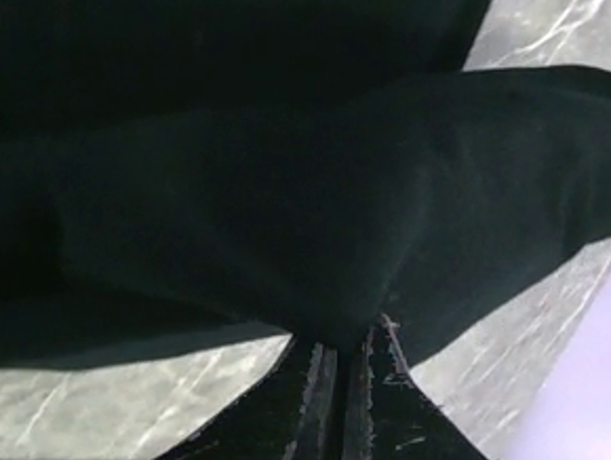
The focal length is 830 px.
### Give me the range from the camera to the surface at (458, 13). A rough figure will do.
0.38 m

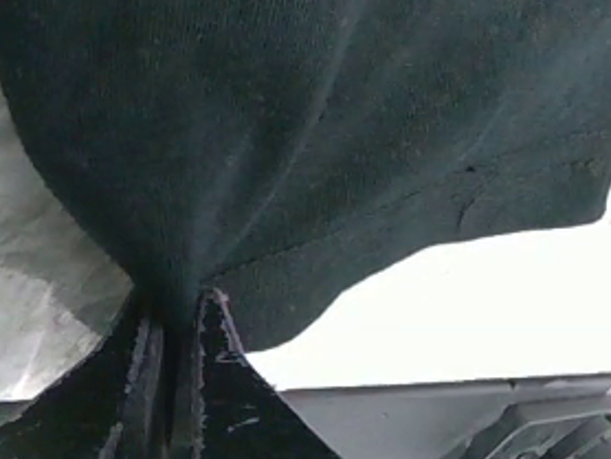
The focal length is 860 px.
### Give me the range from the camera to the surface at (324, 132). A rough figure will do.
0.15 m

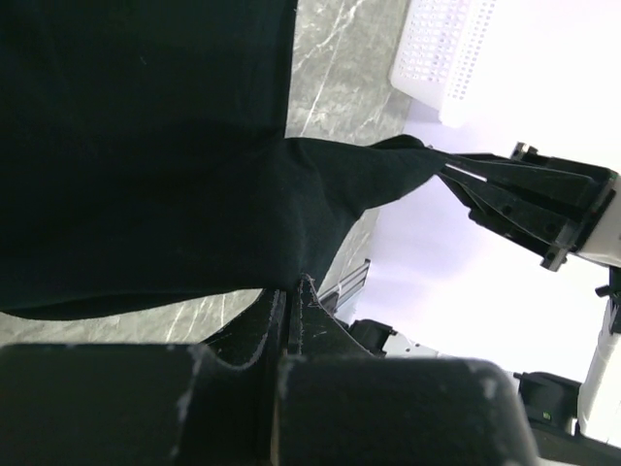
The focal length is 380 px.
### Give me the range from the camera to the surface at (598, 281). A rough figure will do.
0.72 m

